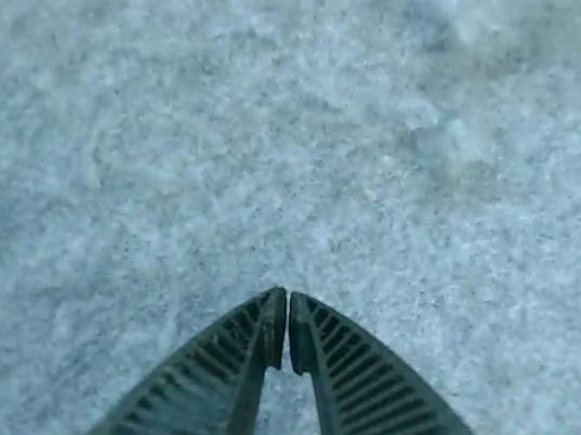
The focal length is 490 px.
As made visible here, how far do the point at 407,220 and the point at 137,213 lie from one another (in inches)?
3.17

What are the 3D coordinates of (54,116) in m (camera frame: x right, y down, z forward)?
(-0.073, -0.032, 0.159)

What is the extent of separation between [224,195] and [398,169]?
0.053m

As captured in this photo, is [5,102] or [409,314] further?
[5,102]

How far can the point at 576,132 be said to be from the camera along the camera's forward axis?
0.140 metres

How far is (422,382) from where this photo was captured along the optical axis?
9.1 centimetres

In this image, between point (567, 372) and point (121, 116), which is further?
point (121, 116)

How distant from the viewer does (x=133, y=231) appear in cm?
15.0

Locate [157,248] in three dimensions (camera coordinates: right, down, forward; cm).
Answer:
(-3.9, 0.9, 14.8)

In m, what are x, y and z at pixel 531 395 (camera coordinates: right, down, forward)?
(0.066, 0.049, 0.130)

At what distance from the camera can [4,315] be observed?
0.150m

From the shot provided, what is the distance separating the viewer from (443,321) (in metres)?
0.136

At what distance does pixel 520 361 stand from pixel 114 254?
12.1 centimetres

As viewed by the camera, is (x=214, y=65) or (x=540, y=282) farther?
(x=214, y=65)

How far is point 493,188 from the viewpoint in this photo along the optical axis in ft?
0.459

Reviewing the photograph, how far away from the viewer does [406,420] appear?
0.083 meters

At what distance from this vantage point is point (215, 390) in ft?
0.298

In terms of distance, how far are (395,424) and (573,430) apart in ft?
0.253

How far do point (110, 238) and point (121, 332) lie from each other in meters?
0.028

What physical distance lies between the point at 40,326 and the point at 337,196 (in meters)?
0.094

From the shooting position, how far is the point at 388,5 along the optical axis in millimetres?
152
